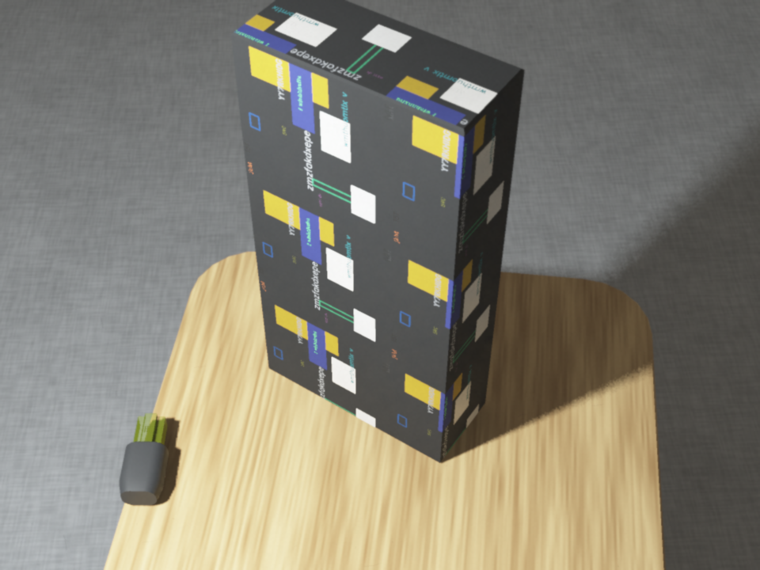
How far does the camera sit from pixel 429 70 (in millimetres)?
363

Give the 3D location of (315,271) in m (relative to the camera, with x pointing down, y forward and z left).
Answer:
(-0.005, 0.438, 0.025)

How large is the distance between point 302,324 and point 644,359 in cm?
16.1

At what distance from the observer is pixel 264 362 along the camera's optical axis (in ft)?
1.683

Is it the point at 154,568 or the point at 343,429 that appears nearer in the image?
the point at 154,568

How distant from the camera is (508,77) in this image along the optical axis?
0.361 meters

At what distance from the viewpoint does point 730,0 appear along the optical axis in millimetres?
1074

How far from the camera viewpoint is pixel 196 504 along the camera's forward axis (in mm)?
463

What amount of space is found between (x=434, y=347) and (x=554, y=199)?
48.6cm

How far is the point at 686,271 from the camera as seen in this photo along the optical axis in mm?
835

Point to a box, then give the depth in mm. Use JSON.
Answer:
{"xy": [377, 210], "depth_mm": 392}

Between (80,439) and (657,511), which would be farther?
(80,439)

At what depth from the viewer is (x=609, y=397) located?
50.0 centimetres

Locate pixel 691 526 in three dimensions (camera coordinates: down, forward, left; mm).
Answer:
(147, 690, -191)

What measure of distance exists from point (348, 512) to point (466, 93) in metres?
0.190

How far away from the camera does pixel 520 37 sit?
103.3 centimetres

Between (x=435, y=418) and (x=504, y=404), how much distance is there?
5.3 centimetres
